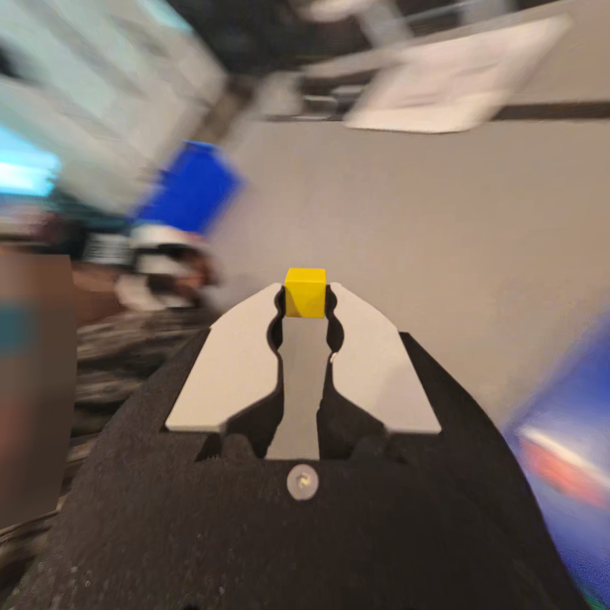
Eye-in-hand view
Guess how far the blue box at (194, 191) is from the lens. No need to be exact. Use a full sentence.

The photo places the blue box at (194, 191) at a depth of 61 cm.

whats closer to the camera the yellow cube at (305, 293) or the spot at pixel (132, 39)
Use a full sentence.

Of the yellow cube at (305, 293) and the spot at pixel (132, 39), nearest the camera position is the yellow cube at (305, 293).

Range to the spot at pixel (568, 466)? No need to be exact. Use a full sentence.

The z-distance from the camera to the spot at pixel (568, 466) is 18 cm.

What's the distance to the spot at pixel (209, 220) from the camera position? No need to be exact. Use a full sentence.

From the lens, the spot at pixel (209, 220) is about 67 cm away.

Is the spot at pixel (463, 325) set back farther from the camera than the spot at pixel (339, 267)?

No

